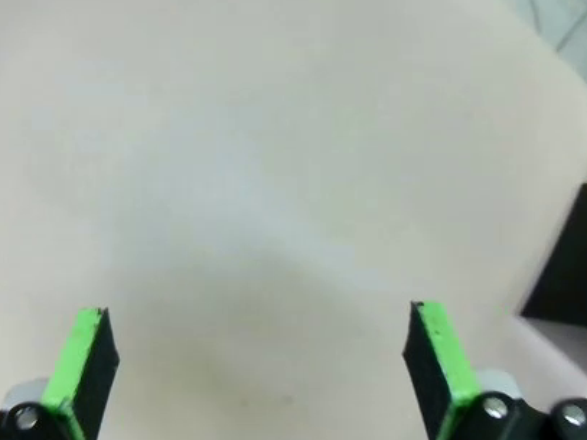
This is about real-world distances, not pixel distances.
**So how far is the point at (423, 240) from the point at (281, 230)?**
3.5 inches

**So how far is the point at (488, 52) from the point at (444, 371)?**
11.4 inches

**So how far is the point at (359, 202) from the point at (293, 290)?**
2.5 inches

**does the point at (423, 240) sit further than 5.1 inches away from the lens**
yes

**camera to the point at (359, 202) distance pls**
12.2 inches

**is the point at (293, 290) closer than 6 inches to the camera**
no

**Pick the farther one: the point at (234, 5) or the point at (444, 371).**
the point at (234, 5)

